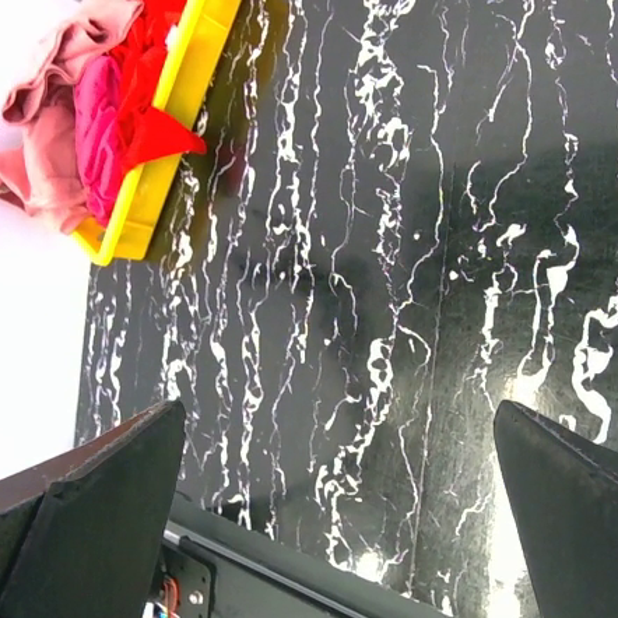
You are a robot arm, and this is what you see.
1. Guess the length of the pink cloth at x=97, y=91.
Probably 18.6 cm.
